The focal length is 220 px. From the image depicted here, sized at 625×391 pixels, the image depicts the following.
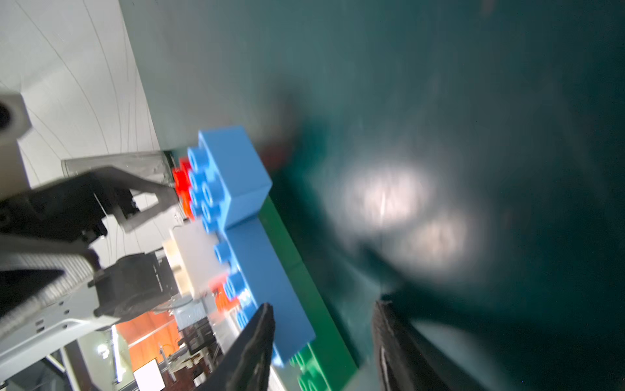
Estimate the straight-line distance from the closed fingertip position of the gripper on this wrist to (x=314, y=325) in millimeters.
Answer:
30

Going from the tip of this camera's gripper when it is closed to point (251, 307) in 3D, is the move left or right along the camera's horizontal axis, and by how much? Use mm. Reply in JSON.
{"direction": "left", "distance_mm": 29}

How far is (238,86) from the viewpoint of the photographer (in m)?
0.138

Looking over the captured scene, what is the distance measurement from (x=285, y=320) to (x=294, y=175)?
65 millimetres

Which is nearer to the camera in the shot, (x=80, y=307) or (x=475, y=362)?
(x=475, y=362)

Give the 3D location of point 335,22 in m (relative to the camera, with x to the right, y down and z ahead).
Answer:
(0.007, -0.055, 0.075)

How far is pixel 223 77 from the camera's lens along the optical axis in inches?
5.83

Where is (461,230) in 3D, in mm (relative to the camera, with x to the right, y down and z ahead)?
(43, 10, 65)

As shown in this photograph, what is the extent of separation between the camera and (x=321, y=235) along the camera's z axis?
0.376ft

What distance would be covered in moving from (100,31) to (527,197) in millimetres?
690

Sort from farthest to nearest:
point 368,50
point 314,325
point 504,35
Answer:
point 314,325
point 368,50
point 504,35

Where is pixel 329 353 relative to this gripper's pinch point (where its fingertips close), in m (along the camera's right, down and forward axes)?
(0.008, 0.029, 0.022)

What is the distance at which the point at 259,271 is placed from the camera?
103mm

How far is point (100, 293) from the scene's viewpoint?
32.3 cm

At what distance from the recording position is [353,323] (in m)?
0.115

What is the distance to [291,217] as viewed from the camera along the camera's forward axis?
0.429 ft

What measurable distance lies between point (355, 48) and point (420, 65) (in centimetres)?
2.3

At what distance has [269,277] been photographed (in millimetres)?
104

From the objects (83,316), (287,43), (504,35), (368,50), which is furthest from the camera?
(83,316)

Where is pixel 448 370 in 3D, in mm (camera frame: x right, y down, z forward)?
(49, 60, 80)

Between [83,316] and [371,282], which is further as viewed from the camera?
[83,316]

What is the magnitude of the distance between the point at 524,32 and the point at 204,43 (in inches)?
7.10

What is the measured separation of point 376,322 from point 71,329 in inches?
17.23

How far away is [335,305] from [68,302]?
1.343 feet

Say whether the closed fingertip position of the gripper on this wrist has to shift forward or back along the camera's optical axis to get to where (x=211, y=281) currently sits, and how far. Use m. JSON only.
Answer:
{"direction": "forward", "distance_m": 0.020}

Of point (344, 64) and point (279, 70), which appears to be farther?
point (279, 70)

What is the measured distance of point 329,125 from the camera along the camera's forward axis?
0.299 feet
